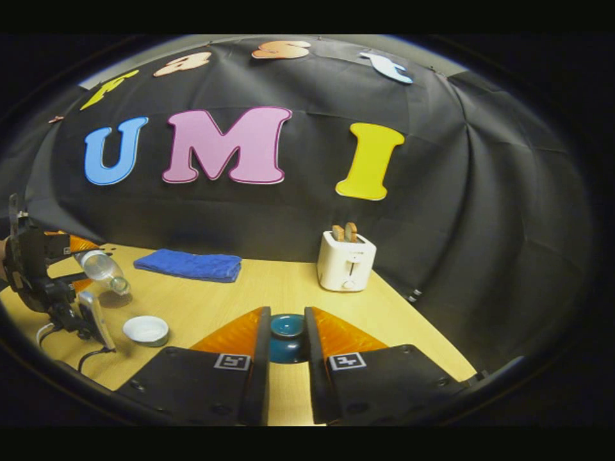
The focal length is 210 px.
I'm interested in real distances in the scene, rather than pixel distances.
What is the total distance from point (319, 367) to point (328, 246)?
18.27 inches

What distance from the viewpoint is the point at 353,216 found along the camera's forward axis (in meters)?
0.66

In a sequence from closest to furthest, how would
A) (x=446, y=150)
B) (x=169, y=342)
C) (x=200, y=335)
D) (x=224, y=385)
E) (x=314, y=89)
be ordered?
(x=224, y=385)
(x=169, y=342)
(x=200, y=335)
(x=314, y=89)
(x=446, y=150)

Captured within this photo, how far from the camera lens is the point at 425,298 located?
0.69 meters

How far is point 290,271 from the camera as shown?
2.163ft

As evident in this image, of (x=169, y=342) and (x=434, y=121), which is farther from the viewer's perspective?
(x=434, y=121)

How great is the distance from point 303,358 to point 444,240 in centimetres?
77.5

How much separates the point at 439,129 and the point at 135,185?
3.583 ft

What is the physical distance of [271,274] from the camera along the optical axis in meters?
0.62

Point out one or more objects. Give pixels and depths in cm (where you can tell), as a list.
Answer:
- teal teacup lid [287,346]: 10.7 cm
- white toaster [346,261]: 50.2 cm
- folded blue towel [190,264]: 57.4 cm
- tilted bottle [100,269]

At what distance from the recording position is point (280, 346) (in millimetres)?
106

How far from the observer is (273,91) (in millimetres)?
474

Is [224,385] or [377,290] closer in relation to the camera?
[224,385]

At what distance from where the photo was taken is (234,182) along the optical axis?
0.57 m

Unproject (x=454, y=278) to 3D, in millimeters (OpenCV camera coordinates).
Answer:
(550, 194, 591)

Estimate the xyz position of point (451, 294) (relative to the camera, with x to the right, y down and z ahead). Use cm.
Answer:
(54.5, 26.2, 58.7)

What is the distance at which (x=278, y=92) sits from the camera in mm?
477

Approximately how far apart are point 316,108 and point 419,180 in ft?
1.36
